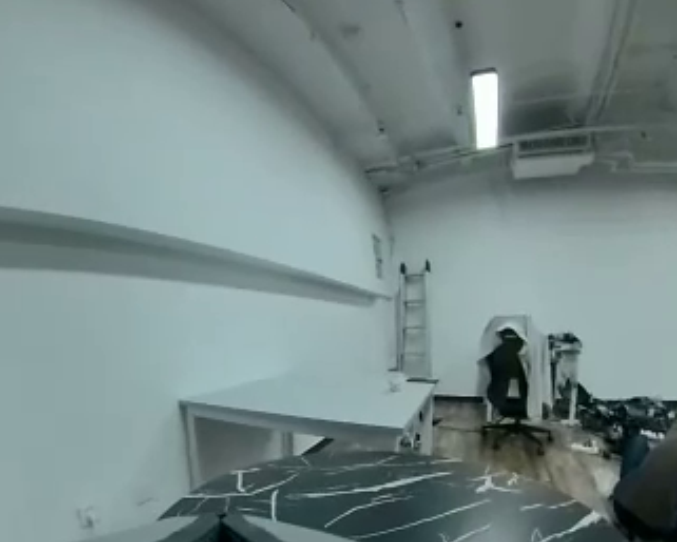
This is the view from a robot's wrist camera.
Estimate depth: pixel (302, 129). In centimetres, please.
274.7
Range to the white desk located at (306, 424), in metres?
1.001
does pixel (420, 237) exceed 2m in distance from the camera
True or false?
true
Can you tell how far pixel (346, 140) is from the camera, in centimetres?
365.9
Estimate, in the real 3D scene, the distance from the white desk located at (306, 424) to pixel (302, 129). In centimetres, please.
246.3
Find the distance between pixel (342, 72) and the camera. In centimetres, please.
265.2
